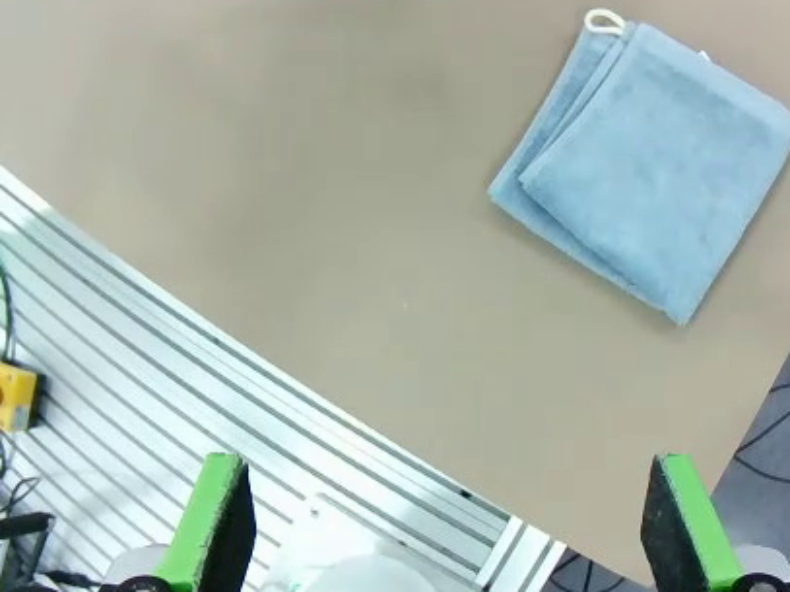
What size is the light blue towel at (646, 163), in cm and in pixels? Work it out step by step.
True size ≈ 17.9 cm
Opposite edges: (544, 102), (747, 224)
Apparent size = √((747 - 544)² + (224 - 102)²) = 237 px
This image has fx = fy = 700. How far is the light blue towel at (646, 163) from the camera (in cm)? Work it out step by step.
Distance = focal length × true size / apparent size = 700 × 17.9 / 237 = 52.9 cm
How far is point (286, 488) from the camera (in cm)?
67.7
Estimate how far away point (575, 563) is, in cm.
132.5
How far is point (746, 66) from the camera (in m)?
0.52
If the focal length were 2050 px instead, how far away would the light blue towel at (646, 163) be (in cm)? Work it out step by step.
Distance = focal length × true size / apparent size = 2050 × 17.9 / 237 = 154.8 cm
